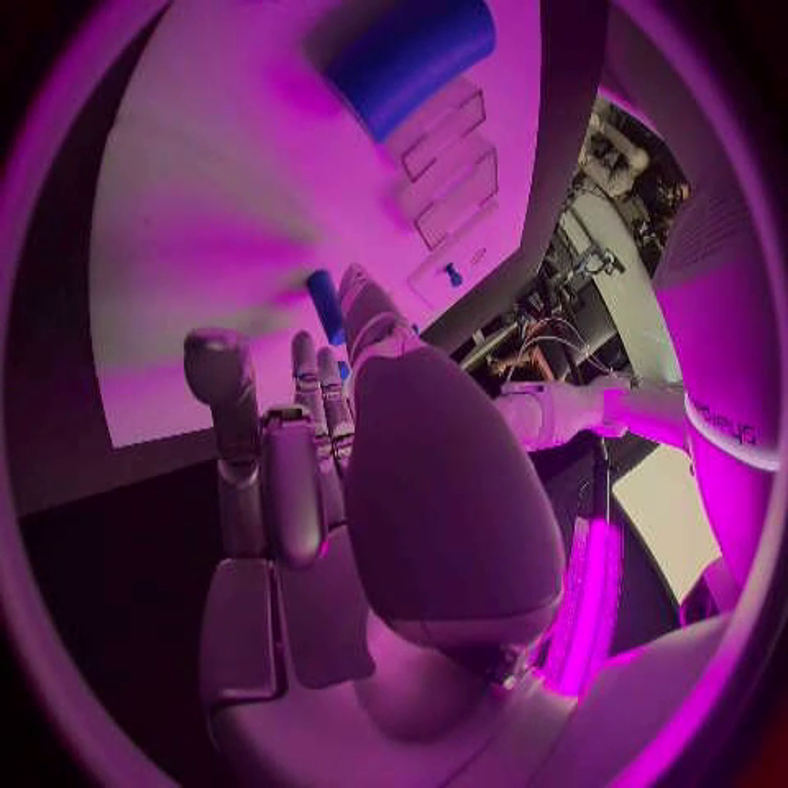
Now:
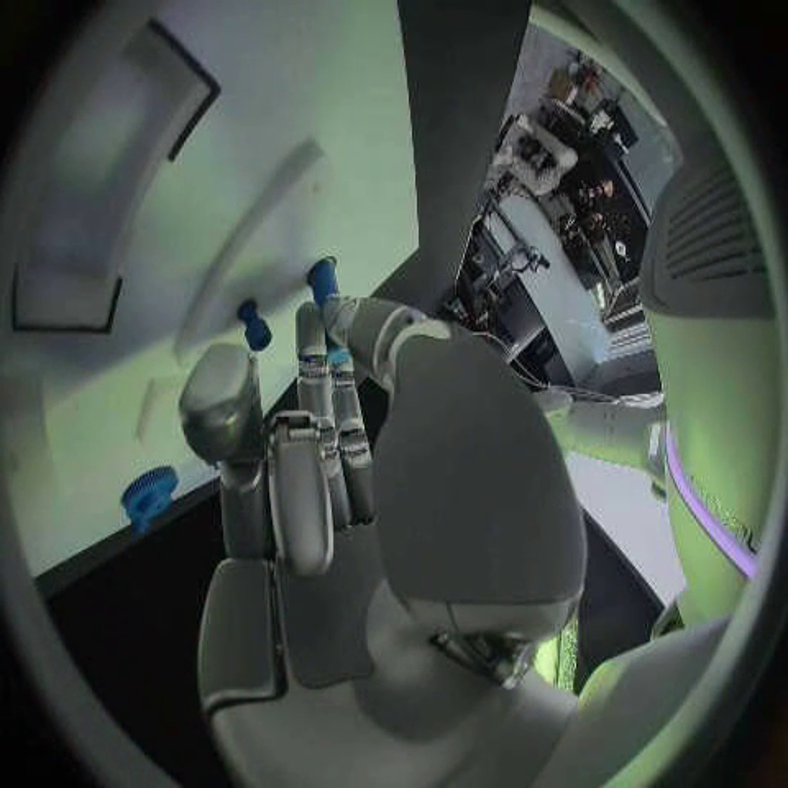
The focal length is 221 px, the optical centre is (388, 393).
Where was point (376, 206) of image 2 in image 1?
[506, 226]
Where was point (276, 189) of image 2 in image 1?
[479, 217]
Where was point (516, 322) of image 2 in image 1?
[588, 324]
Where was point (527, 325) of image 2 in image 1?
[600, 328]
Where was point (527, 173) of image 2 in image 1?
[601, 172]
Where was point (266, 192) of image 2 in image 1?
[476, 218]
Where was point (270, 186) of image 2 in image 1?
[478, 216]
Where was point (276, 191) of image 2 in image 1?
[479, 218]
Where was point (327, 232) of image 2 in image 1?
[486, 238]
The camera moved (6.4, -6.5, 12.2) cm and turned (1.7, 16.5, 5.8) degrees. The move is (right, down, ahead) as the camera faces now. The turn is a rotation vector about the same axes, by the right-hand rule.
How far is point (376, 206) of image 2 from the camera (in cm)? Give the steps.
Same point in image 1: (506, 226)
Lens distortion: too large to triangulate
Depth by eye ≈ 12.3 cm
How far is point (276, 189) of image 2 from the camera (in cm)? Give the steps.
Same point in image 1: (479, 217)
Lens distortion: too large to triangulate
Depth by eye ≈ 6.8 cm
